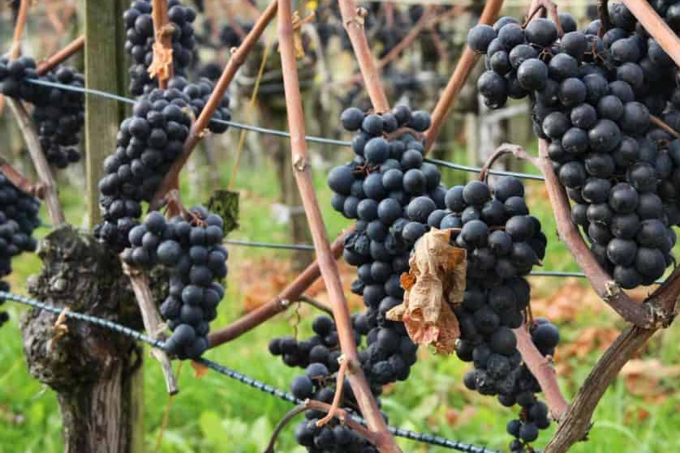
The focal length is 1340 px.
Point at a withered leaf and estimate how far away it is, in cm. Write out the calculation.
Position in the image: (433, 290)
Opposite edges: (428, 344), (440, 231)
Size in pixels = sqrt((440 - 428)^2 + (344 - 231)^2) = 114 px
Real size: about 6.4 cm
Depth = focal length * real size / size in pixels = 1340 * 6.4 / 114 = 75.2 cm
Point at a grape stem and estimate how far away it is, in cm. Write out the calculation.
Position in the image: (586, 255)
Opposite edges: (526, 152), (643, 326)
Size in pixels = sqrt((643 - 526)^2 + (326 - 152)^2) = 210 px
Real size: about 11.4 cm
Depth = focal length * real size / size in pixels = 1340 * 11.4 / 210 = 72.7 cm
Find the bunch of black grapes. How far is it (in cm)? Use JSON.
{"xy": [639, 106], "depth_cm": 71.0}
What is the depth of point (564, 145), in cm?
70.3
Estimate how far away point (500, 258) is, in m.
0.755
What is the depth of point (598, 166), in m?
0.702
